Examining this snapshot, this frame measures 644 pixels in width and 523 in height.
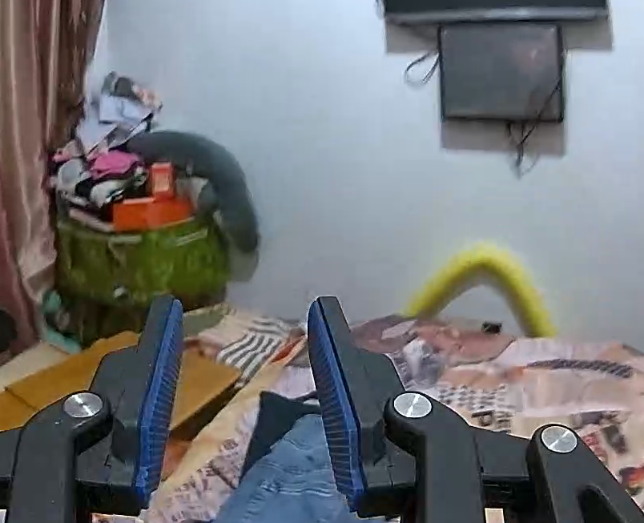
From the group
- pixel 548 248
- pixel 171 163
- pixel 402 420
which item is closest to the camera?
pixel 402 420

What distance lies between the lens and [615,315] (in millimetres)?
1477

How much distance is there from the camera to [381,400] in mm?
89

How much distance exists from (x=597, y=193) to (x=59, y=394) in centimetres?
156.9

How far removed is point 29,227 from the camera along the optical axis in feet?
5.628

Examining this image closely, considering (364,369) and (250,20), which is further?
(250,20)

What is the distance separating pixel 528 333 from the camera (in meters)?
1.613

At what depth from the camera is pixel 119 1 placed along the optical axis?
196.4 cm

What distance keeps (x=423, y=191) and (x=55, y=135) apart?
151.1 centimetres

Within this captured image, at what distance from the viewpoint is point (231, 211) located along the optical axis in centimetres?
184.2

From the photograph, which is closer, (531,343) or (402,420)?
(402,420)

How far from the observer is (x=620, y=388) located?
28.36 inches

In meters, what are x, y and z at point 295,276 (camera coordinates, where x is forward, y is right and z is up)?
(1.939, -0.101, -0.059)

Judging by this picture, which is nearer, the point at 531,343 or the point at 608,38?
the point at 531,343

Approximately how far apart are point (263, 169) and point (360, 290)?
0.591m

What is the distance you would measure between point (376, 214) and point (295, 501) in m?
1.309

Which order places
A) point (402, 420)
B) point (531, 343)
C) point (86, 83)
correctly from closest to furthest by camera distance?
point (402, 420)
point (531, 343)
point (86, 83)

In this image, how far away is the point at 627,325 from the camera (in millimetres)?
1464

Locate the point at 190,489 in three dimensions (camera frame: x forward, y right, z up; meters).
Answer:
(0.621, -0.168, -0.322)

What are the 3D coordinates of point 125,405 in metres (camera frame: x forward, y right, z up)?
(0.079, -0.033, -0.026)

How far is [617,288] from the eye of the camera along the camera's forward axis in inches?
57.21

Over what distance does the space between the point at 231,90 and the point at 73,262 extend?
942mm

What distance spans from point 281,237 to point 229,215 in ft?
0.724
